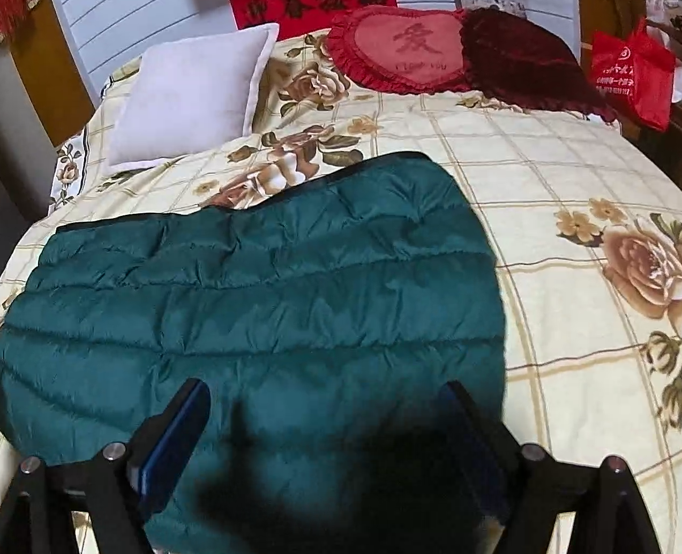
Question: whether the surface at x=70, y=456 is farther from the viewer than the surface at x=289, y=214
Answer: No

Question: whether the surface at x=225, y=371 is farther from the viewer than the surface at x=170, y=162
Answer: No

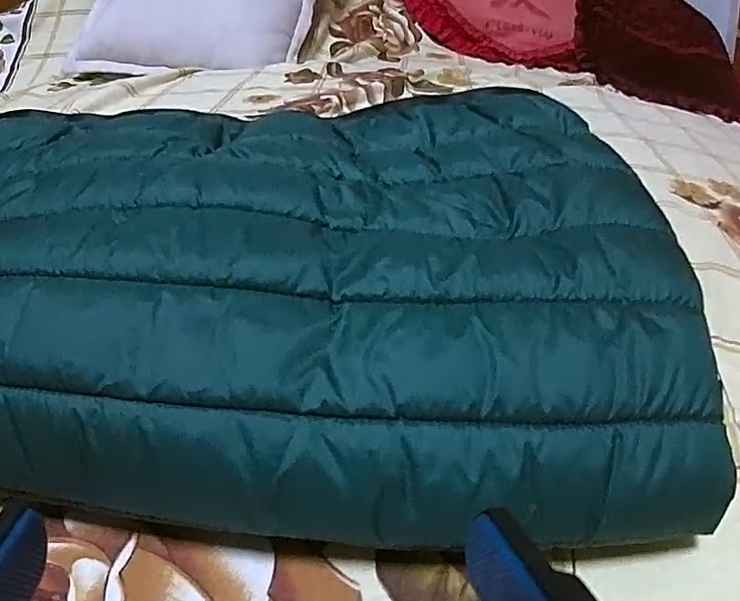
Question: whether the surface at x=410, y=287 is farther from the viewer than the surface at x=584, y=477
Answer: Yes

